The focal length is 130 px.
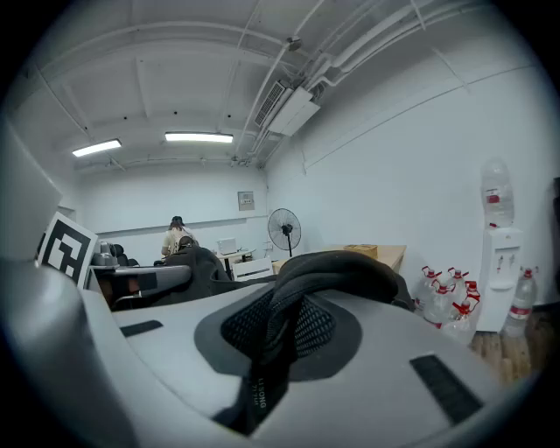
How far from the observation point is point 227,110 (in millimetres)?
2088

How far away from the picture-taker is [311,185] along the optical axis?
2396 millimetres

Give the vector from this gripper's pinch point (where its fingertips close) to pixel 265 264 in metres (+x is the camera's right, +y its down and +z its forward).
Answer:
(-0.151, 0.388, 1.142)

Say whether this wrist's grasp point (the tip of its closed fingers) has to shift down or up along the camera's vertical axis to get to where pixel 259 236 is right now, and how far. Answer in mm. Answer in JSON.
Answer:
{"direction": "down", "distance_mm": 471}

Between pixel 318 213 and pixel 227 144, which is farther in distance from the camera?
pixel 227 144

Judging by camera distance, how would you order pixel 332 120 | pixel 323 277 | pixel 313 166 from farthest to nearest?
pixel 313 166 → pixel 332 120 → pixel 323 277

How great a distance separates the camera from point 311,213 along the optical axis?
2.473 meters

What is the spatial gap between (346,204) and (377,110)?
4.407 feet

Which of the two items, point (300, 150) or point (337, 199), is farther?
point (300, 150)

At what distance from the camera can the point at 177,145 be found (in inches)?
98.91

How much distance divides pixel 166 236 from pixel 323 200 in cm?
248.4

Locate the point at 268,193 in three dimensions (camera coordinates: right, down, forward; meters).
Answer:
(-0.416, -0.783, 3.996)

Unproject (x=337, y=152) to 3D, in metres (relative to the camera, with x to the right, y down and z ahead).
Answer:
(0.847, -1.020, 1.819)

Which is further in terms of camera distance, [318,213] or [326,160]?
[318,213]

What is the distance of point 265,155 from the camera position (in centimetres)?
364.1

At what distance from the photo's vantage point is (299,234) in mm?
2495

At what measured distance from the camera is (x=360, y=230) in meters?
1.665

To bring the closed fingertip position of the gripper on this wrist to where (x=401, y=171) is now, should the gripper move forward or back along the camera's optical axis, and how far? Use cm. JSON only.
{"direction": "forward", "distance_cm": 100.9}

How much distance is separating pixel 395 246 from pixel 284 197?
2480 mm

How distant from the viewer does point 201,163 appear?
10.751ft

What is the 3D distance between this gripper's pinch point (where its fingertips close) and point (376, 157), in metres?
1.875

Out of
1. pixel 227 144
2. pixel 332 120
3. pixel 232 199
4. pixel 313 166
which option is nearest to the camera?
pixel 332 120

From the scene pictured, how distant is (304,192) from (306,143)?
95.0 cm

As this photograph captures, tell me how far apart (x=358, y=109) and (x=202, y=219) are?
157.10 inches

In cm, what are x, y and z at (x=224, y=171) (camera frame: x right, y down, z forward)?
(-167.1, -138.5, 357.5)

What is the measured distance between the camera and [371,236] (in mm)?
1528

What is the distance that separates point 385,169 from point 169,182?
453.3 cm
